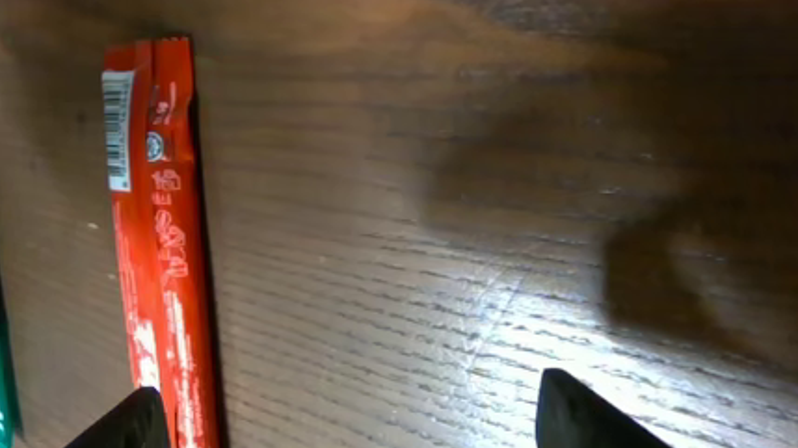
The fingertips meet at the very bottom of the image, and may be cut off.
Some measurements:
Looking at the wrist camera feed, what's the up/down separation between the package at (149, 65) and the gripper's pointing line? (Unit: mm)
up: 40
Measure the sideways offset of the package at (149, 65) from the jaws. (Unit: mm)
left: 50
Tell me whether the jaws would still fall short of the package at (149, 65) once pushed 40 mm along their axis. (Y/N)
Y.
